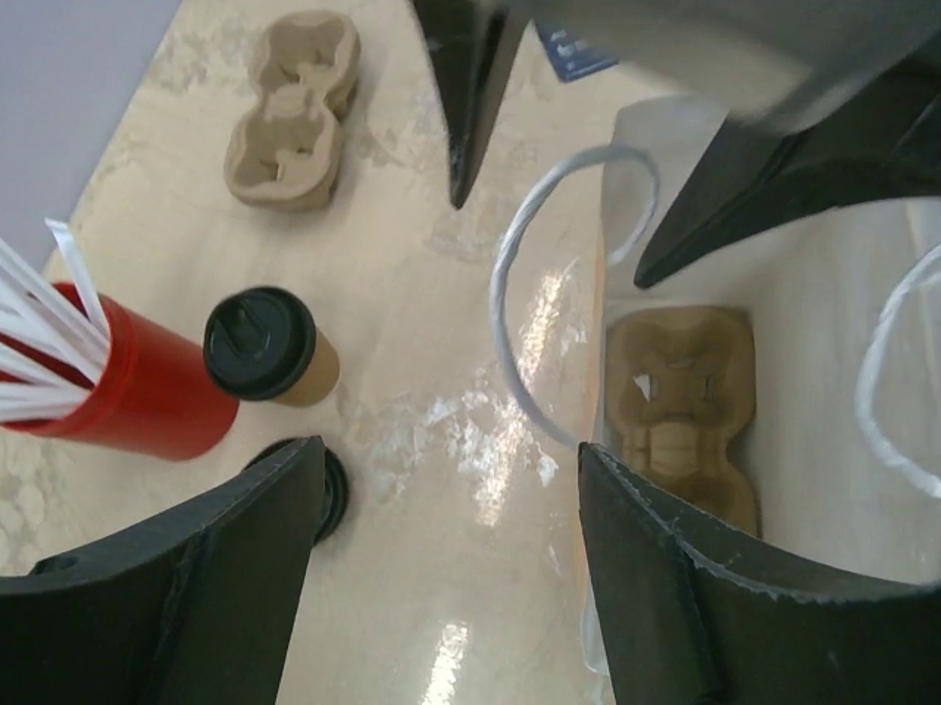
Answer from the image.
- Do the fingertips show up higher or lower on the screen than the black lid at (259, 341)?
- lower
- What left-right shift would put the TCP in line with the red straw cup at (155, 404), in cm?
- left by 23.0 centimetres
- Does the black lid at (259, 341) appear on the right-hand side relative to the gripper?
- no
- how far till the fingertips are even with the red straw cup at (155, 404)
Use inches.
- ~6.9 inches
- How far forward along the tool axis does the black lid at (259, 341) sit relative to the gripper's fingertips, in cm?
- ~20.6 centimetres
